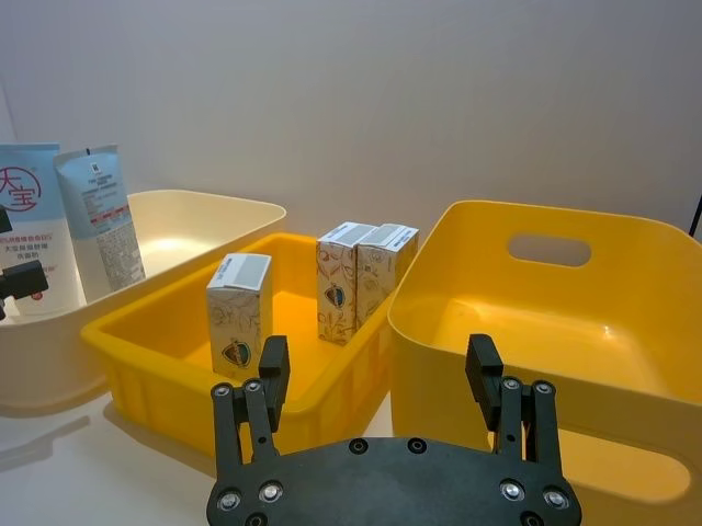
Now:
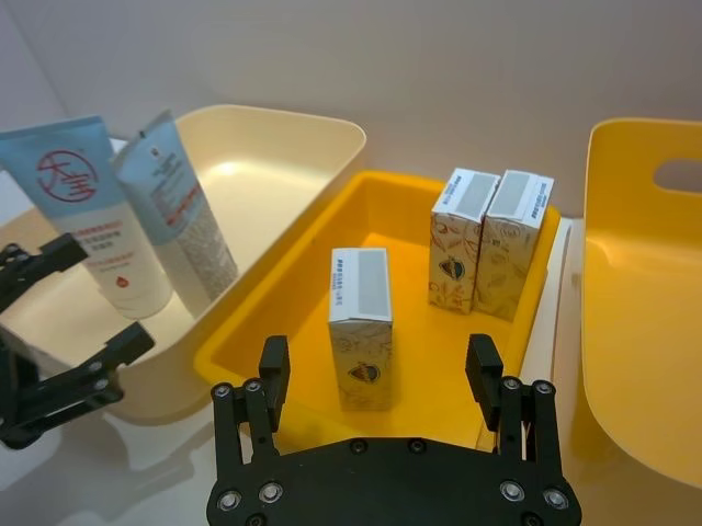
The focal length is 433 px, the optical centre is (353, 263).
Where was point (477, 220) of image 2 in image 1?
[350, 246]
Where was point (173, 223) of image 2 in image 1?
[97, 222]
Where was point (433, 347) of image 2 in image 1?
[315, 368]
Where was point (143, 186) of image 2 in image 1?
[77, 184]
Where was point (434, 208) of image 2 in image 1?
[320, 239]
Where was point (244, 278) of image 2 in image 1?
[148, 281]
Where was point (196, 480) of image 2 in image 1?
[54, 462]
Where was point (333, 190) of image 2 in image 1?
[248, 240]
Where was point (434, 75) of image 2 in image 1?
[343, 169]
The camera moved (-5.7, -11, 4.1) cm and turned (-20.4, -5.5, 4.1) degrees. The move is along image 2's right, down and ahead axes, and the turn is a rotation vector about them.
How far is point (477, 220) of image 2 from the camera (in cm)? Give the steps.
In image 1: (350, 246)
Lens distortion: small
Corrected for the turn = (350, 246) rotated by (20.4, 5.5, -4.1) degrees = (386, 81)
Disparity in y = 81 - 220 = -139 px
Pixels from centre = 81 - 263 = -182 px
Depth = (focal length × move down - pixels from centre × move ahead) / disparity = (433 × (-11) - (-182) × 4.1) / (-139) = (-4763 - (-746.2)) / (-139) = -4016.8 / (-139) = 28.9 cm
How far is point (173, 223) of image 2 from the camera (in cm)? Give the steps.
In image 1: (97, 222)
Lens distortion: small
Corrected for the turn = (97, 222) rotated by (20.4, 5.5, -4.1) degrees = (122, 79)
Disparity in y = 79 - 223 = -144 px
Pixels from centre = 79 - 263 = -184 px
Depth = (focal length × move down - pixels from centre × move ahead) / disparity = (433 × (-11) - (-184) × 4.1) / (-144) = (-4763 - (-754.4)) / (-144) = -4008.6 / (-144) = 27.8 cm
